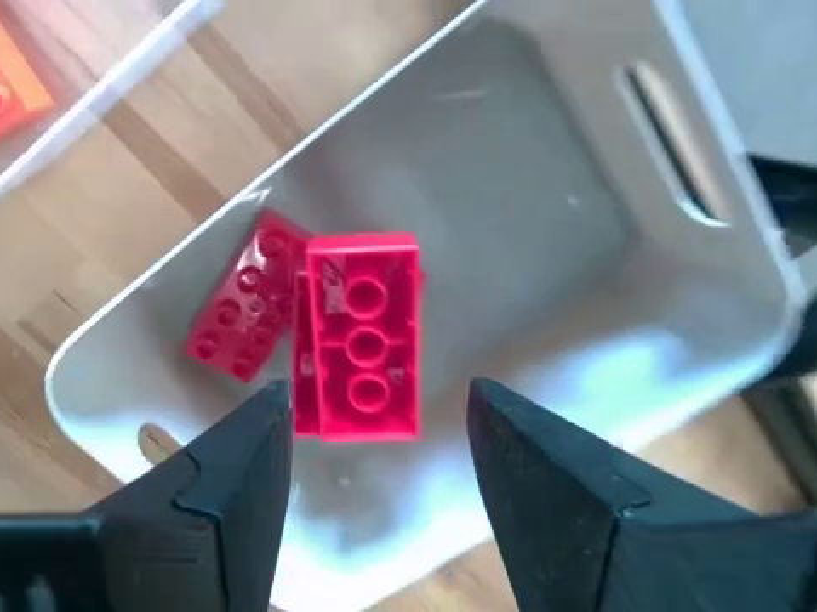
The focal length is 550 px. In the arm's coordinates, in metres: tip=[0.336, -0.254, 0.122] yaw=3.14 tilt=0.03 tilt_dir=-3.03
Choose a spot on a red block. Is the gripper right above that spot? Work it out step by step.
Red block: at (363, 264)
Spot straight below the gripper: (367, 310)
Error right in the picture ≈ -0.001 m
Error up in the picture ≈ 0.013 m
Picture right, in the arm's axes = (cos(yaw), sin(yaw)) = (cos(3.14), sin(3.14)) = (-1.000, 0.002)
Picture up, in the arm's axes = (-sin(yaw), cos(yaw)) = (-0.002, -1.000)
Move = error right × picture right + error up × picture up = -0.001 × (-1.000, 0.002) + 0.013 × (-0.002, -1.000) = (0.001, -0.013) m
Target = tip + move = (0.336, -0.254) + (0.001, -0.013) = (0.337, -0.267) m
Length of the move = √(0.001² + (-0.013)²) = 0.013 m
Lined up (within 0.02 m)? 0.013 < 0.02, so yes
